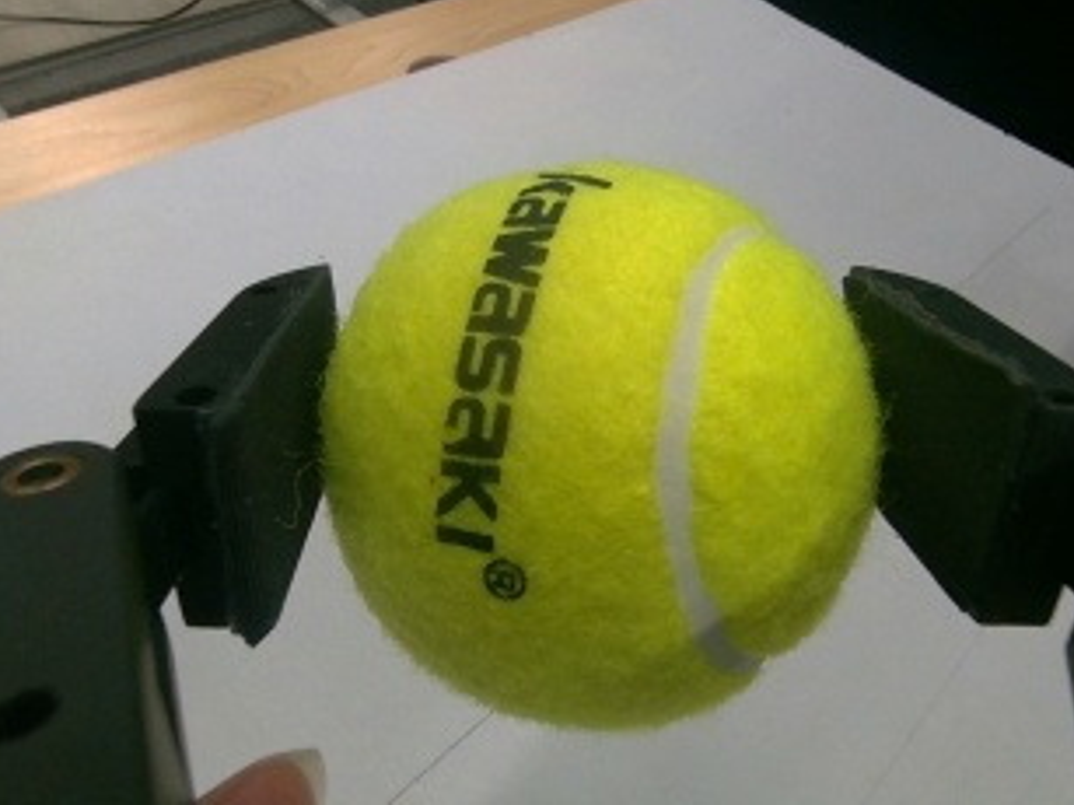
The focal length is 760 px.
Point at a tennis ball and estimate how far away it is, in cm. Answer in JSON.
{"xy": [603, 439], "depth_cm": 7.6}
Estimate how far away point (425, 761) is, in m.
0.215
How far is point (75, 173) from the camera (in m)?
0.385
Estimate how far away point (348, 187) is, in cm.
36.8
